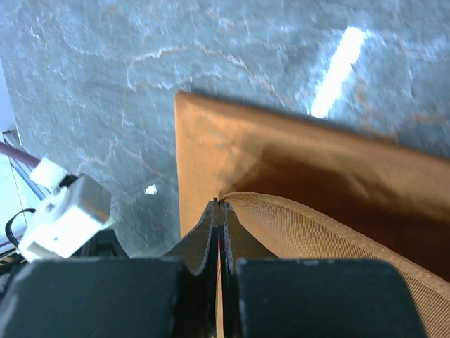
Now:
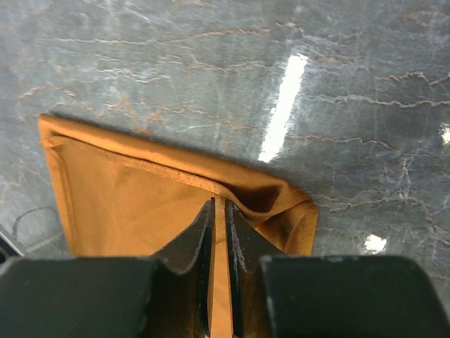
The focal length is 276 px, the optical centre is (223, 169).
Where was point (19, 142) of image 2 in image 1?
[118, 115]
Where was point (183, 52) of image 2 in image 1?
out of view
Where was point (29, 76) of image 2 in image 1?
[162, 31]
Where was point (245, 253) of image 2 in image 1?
on the gripper
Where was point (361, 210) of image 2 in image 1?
out of view
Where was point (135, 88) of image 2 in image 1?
[398, 67]
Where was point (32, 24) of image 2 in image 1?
out of view
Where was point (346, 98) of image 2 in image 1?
out of view
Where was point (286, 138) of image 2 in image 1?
out of view
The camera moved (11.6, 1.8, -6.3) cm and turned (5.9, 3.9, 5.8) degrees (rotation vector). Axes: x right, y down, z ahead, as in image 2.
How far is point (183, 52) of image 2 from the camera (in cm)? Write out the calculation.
Same point in image 1: out of view, so can't triangulate
Estimated depth ≈ 15.0 cm
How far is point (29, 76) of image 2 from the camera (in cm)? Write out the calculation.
Same point in image 1: (162, 31)
Lens distortion: small
Corrected for the turn = (162, 31) rotated by (-5.9, -3.9, -5.8) degrees = (133, 70)
Disparity in x = 133 - 29 = 104 px
Pixels from centre = 133 - 223 = -90 px
Depth = (focal length * move right - pixels from centre * move ahead) / disparity = (276 * 11.6 - (-90) * (-6.3)) / 104 = (3201.6 - 567) / 104 = 2634.6 / 104 = 25.3 cm
